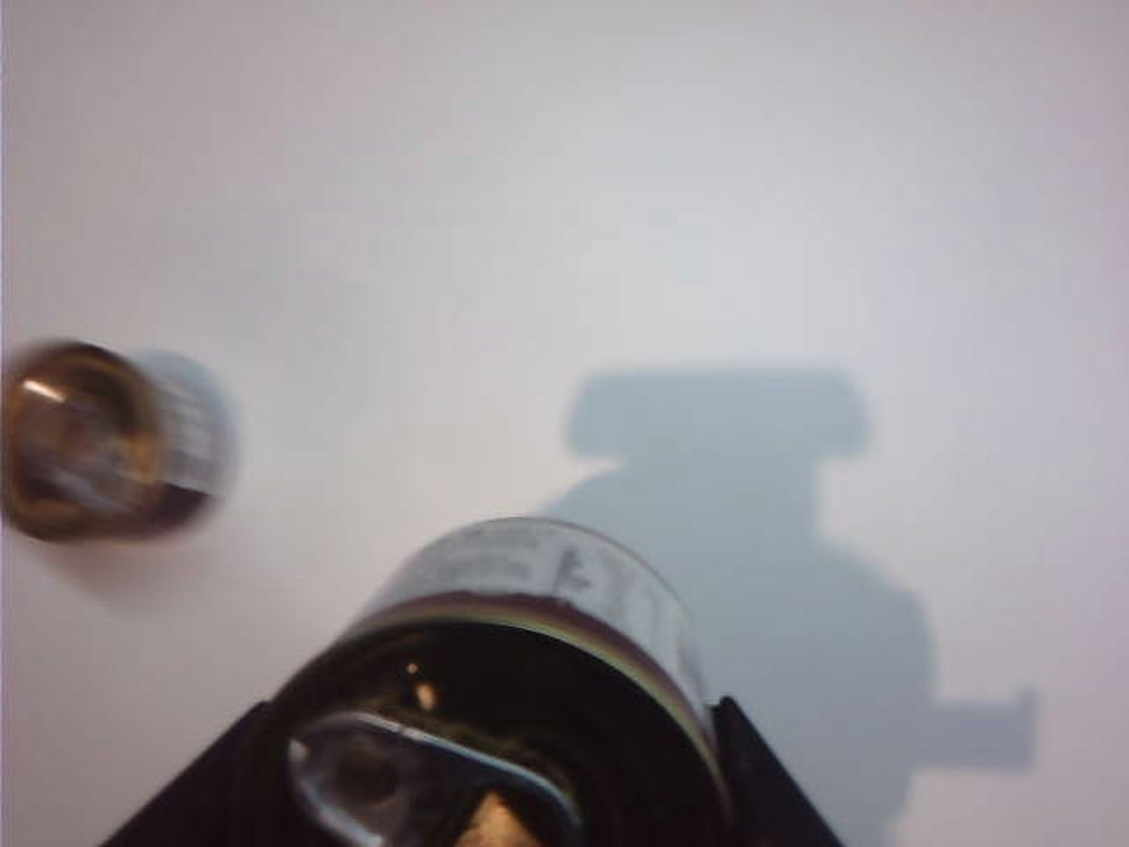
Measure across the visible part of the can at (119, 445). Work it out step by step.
Physical size: about 5.1 cm
Endpoints: (119, 353), (119, 539)
Size in the image = 539 - 353 = 186 px
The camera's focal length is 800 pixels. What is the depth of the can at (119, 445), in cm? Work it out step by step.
Distance = focal length * physical size / size in the image = 800 * 5.1 / 186 = 21.9 cm
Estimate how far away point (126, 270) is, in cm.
26.7
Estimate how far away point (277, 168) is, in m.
0.265
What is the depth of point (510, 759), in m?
0.079
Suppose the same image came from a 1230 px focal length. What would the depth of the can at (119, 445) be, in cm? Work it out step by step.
Distance = focal length * physical size / size in the image = 1230 * 5.1 / 186 = 33.7 cm
